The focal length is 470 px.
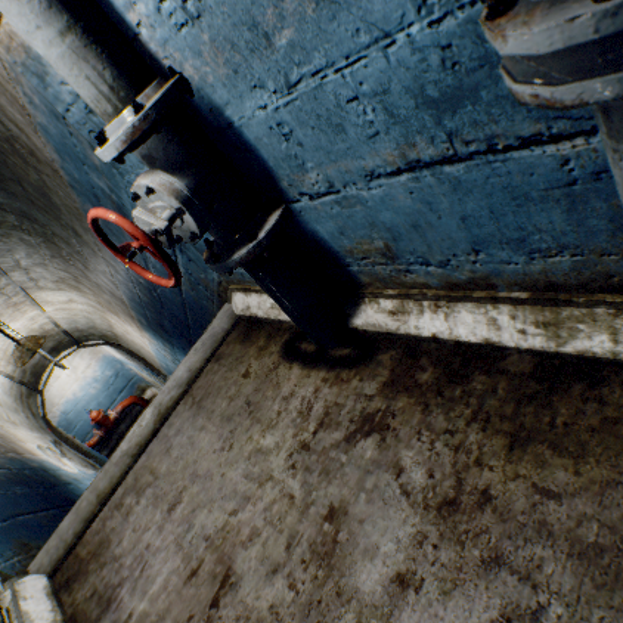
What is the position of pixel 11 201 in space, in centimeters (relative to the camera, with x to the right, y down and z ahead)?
(-227, -82, 343)

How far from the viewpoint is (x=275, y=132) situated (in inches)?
53.1

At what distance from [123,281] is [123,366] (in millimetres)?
7421

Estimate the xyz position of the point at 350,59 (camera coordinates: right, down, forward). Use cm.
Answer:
(8, -54, 103)

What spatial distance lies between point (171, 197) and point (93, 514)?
1.61 metres

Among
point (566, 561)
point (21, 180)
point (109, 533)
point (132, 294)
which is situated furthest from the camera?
point (132, 294)

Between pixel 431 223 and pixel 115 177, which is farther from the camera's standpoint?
pixel 115 177

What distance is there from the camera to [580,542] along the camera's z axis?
103cm

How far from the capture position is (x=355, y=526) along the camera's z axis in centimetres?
136

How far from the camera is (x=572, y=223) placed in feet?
3.55

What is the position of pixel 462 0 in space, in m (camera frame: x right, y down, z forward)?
(0.25, -0.52, 0.83)

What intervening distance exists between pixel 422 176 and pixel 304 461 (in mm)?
1006

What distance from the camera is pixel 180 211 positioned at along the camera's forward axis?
1.43m

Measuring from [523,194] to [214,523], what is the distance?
145cm

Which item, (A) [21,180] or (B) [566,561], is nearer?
(B) [566,561]

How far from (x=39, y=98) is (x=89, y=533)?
76.6 inches

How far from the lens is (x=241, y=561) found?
150 centimetres

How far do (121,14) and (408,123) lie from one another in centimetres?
86

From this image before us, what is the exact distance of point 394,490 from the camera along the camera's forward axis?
4.47 feet

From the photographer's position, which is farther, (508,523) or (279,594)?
(279,594)

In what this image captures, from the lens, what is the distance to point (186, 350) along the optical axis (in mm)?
4864

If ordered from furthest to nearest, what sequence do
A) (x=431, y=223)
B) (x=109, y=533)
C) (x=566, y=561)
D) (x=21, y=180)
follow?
1. (x=21, y=180)
2. (x=109, y=533)
3. (x=431, y=223)
4. (x=566, y=561)

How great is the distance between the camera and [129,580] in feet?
5.72
